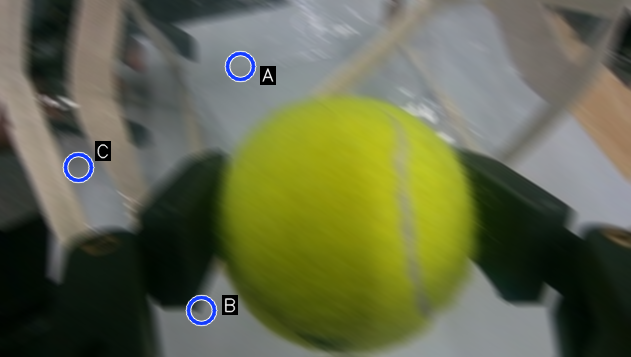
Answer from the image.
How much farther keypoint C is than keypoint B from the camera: 58 millimeters.
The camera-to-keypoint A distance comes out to 359 millimeters.
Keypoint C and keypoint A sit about 190 millimeters from each other.
